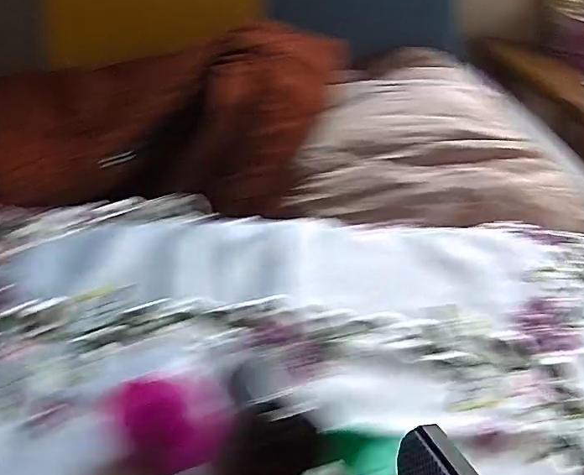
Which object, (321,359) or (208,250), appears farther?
(208,250)

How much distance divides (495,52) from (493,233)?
2.577 ft

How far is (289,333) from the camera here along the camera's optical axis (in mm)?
341

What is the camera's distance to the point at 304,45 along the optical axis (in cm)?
70.7

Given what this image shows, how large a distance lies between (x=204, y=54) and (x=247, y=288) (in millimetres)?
456

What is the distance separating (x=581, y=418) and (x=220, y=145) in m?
0.484

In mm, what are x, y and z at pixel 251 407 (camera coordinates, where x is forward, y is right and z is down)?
(245, -18, 84)

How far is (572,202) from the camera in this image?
0.563m

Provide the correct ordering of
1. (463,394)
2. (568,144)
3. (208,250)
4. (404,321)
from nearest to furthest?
(463,394), (404,321), (208,250), (568,144)

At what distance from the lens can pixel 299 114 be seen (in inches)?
25.33

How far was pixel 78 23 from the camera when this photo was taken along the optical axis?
802 mm

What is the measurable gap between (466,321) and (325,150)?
1.065 feet

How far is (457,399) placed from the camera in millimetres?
310

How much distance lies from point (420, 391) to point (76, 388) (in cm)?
21.5

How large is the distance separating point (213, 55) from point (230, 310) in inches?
18.17

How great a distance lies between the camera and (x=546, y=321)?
0.377m

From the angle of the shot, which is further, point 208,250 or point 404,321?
point 208,250

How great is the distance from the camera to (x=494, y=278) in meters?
0.413

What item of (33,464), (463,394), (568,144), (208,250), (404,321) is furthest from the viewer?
(568,144)

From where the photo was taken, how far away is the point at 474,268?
420 mm

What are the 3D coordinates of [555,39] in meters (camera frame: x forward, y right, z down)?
(1.141, 0.700, -0.505)

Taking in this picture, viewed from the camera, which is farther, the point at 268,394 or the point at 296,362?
the point at 296,362

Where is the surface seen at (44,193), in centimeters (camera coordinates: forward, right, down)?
(55.8, -28.8, -5.6)
